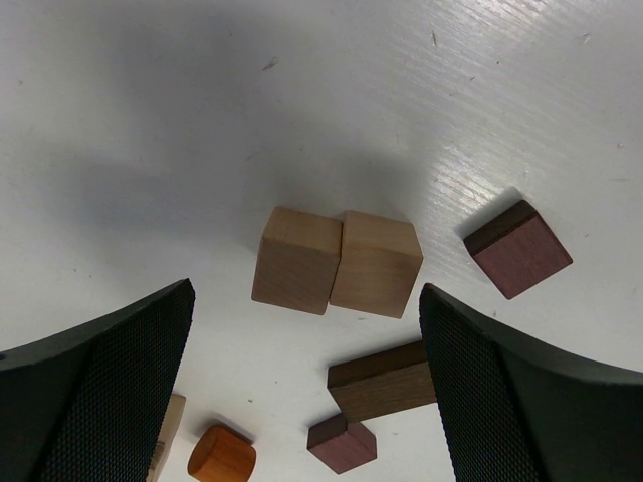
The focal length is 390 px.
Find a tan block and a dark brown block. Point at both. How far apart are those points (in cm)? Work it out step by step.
Tan block: at (383, 258), depth: about 14.6 cm
Dark brown block: at (514, 248), depth: about 15.6 cm
Offset across the image: about 5.4 cm
Depth offset = 15.6 - 14.6 = 1.0 cm
Total distance = sqrt(offset across the image^2 + depth offset^2) = sqrt(5.4^2 + 1.0^2) = 5.5 cm
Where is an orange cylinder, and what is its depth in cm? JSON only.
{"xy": [222, 457], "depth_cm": 22.1}
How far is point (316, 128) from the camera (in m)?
0.15
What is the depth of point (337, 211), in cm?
16.7
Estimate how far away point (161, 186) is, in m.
0.17
